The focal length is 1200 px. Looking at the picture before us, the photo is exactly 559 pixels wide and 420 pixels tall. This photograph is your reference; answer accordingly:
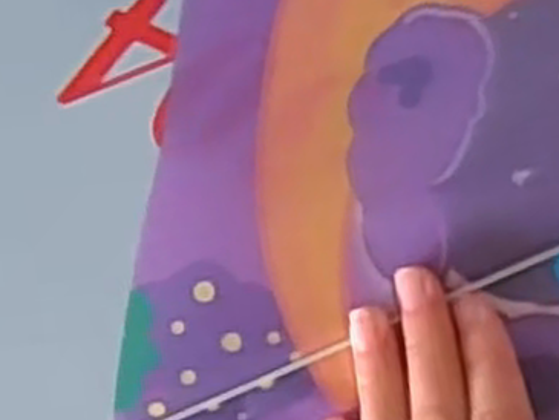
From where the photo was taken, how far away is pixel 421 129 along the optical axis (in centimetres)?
35.9

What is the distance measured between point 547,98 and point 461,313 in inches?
2.71

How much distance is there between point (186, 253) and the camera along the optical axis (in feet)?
1.192

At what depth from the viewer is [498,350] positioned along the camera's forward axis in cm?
33.7

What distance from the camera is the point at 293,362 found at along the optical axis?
363 mm

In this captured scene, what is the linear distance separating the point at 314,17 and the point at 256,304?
9.0cm

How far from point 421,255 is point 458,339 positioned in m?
0.029

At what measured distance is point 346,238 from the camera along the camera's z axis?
0.359 m

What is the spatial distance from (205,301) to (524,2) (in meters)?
0.133

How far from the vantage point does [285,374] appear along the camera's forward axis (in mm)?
363

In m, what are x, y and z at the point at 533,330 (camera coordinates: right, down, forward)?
(0.075, 0.036, 0.351)

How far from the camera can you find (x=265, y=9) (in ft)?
1.228

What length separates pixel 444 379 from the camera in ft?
1.108

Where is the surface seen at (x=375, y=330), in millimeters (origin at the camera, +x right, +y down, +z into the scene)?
(28, 35, 350)

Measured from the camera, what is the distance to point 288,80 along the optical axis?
1.213 ft

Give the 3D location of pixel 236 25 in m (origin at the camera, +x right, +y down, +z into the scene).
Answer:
(-0.013, -0.057, 0.374)

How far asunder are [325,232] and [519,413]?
8.1cm
